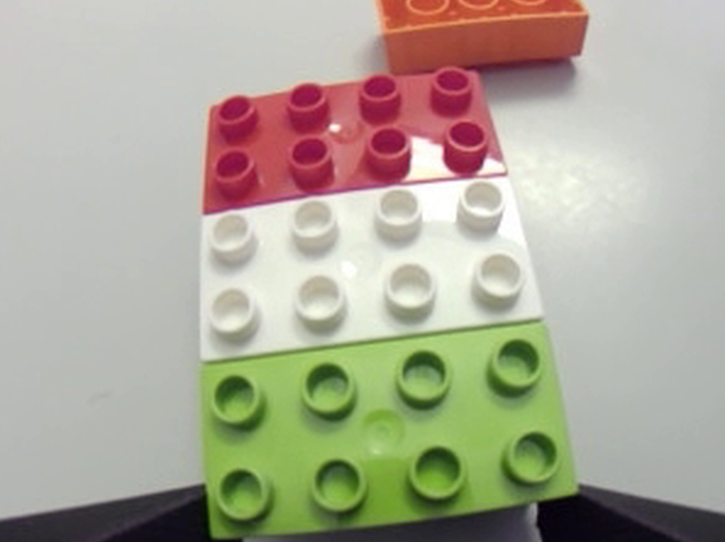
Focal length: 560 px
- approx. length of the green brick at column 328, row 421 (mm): 66
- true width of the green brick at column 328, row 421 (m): 0.032
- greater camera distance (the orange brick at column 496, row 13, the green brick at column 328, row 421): orange brick
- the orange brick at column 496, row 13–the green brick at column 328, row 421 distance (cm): 13.5
